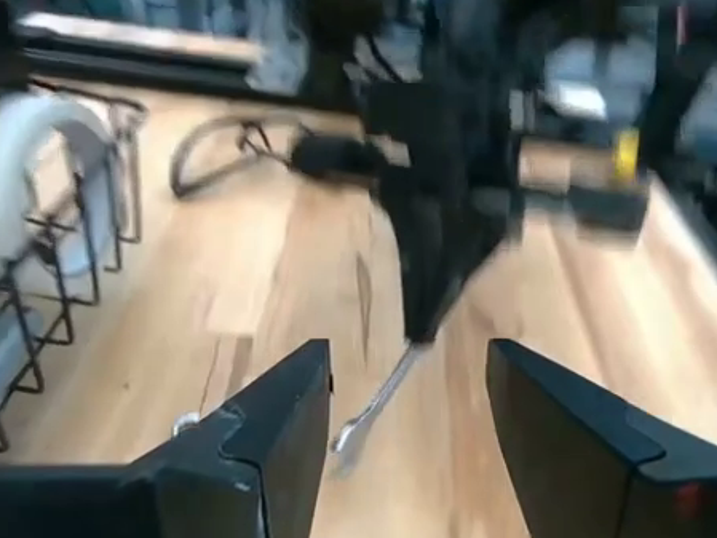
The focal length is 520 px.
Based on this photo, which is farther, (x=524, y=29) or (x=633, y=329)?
(x=633, y=329)

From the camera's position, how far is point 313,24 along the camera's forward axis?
20.32 inches

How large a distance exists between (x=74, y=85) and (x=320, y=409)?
59.1cm

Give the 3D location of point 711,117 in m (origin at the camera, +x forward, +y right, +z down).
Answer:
(0.614, 0.429, -0.184)

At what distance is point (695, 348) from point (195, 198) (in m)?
0.395

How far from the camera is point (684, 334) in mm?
369

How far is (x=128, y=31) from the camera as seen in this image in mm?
676

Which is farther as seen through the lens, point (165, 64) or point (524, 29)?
point (165, 64)

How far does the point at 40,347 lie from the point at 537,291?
1.085 ft

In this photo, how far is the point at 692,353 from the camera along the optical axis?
35.6 centimetres

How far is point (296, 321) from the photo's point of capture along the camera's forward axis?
0.338 m

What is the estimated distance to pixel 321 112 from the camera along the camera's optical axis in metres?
0.562

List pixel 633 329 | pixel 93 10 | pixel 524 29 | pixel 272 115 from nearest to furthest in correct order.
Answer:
1. pixel 524 29
2. pixel 633 329
3. pixel 272 115
4. pixel 93 10

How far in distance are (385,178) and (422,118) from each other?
0.214 feet

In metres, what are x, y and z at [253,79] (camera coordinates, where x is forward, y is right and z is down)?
(0.568, -0.115, -0.208)

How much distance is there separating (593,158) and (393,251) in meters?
0.299

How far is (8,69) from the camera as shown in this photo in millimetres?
241

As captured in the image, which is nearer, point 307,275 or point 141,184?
point 307,275

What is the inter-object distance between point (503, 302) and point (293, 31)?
1.179ft

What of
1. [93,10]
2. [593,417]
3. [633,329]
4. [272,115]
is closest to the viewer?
[593,417]

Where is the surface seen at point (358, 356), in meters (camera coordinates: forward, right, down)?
(0.322, 0.000, 0.055)

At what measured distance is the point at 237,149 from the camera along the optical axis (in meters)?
0.488

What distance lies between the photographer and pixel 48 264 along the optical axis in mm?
268
